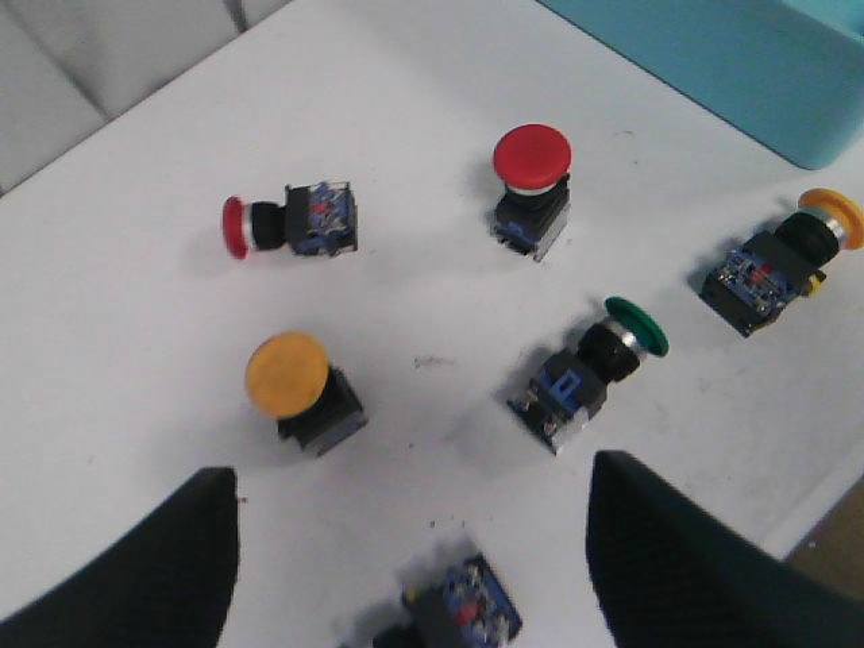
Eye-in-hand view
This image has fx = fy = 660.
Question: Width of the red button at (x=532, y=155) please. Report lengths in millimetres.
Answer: 37 mm

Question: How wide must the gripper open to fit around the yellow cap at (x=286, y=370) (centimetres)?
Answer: 3.8 cm

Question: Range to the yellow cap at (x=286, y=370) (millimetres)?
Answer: 289 mm

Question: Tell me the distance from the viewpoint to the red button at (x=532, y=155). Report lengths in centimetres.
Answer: 32.3 cm

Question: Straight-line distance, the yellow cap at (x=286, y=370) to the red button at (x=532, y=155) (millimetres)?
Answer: 155 mm

